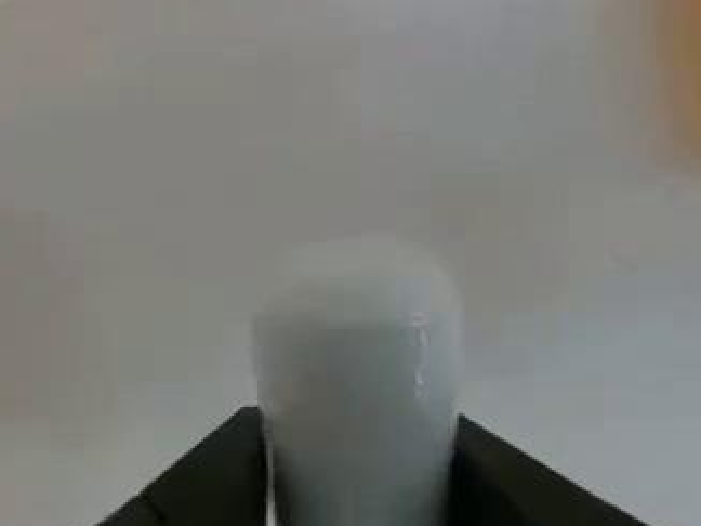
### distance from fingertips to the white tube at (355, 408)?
2.2 cm

